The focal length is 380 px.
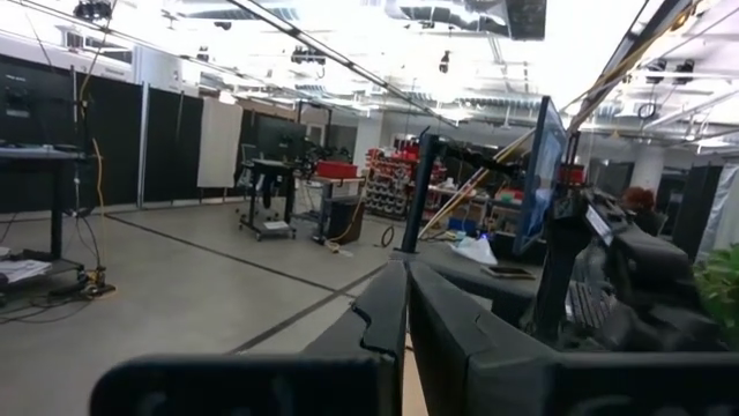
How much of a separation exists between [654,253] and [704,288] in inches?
7.67

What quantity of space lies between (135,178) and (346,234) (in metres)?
2.817

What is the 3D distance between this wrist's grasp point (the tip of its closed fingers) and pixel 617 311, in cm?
42.2

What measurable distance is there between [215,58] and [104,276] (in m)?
3.593

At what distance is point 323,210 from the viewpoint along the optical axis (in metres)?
4.733

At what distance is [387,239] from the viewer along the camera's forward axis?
5.164 meters

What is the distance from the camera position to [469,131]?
18.139ft

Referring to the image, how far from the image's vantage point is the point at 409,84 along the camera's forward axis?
539.6cm

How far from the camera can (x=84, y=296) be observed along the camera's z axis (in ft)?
8.404

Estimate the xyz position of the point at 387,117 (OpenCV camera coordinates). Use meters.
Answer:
(0.216, -1.412, 5.586)

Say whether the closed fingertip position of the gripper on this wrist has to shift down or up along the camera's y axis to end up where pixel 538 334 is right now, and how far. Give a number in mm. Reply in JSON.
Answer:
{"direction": "down", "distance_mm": 207}

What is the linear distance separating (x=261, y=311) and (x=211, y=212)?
10.278 ft

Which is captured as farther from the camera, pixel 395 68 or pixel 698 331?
pixel 395 68

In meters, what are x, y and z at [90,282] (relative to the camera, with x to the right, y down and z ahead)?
(-2.067, 0.516, 2.710)

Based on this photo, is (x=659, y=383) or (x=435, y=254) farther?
(x=435, y=254)

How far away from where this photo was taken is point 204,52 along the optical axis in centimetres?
519.0

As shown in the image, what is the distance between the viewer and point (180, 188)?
540.1cm

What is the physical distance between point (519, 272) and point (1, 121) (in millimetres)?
3076

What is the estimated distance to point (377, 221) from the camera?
19.600 feet

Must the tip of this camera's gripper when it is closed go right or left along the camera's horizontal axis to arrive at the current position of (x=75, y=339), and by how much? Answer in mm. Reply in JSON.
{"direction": "left", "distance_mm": 1686}

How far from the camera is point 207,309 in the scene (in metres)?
2.652

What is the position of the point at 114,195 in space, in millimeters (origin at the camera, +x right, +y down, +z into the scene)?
(-3210, -201, 4612)

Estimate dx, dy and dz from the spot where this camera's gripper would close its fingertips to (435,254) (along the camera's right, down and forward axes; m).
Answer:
(0.200, 0.124, 1.140)

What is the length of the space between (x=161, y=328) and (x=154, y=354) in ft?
0.931

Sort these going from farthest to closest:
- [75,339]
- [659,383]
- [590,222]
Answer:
[75,339]
[590,222]
[659,383]

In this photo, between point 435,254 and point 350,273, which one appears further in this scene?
point 350,273

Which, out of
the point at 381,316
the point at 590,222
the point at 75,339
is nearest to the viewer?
the point at 381,316
